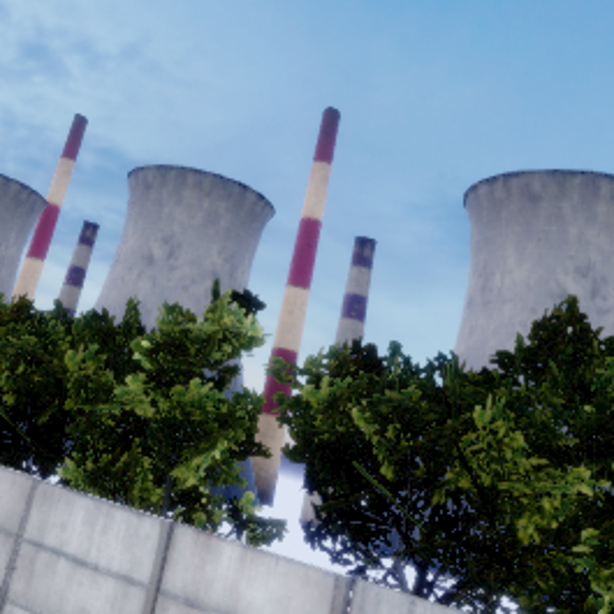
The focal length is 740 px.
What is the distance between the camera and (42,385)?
15.7 meters

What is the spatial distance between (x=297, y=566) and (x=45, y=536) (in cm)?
440

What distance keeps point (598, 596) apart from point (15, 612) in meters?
9.26

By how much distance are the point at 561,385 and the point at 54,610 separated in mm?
9763

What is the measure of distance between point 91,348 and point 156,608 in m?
5.32

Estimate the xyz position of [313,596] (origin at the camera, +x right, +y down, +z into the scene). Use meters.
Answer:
(-0.03, 3.73, 10.88)

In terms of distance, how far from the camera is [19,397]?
16.3 m

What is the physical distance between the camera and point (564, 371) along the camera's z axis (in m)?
15.4

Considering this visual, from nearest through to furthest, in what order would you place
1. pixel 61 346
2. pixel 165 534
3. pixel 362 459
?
pixel 165 534, pixel 362 459, pixel 61 346

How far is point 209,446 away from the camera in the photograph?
44.1ft

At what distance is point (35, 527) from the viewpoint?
12.7 meters

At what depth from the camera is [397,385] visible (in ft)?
48.2

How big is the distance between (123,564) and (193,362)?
3909 millimetres

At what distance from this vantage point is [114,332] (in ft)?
60.4

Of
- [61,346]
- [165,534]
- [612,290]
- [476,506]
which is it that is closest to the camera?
[165,534]

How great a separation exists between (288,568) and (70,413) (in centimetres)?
674

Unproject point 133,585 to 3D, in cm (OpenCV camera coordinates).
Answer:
(-270, 406, 1178)

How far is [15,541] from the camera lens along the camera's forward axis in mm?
12739

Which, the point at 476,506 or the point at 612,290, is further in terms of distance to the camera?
the point at 612,290

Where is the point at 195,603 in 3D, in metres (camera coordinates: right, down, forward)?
(-1.70, 4.12, 11.43)

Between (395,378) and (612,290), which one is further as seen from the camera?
(612,290)

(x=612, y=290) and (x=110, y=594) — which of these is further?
(x=612, y=290)

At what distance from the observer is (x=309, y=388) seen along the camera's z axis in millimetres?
15235
